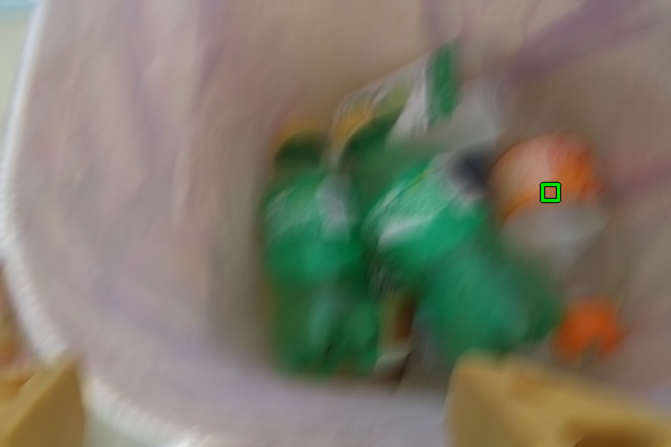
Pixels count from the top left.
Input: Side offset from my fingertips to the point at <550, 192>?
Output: Right by 153 millimetres
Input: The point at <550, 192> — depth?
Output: Roughly 319 millimetres
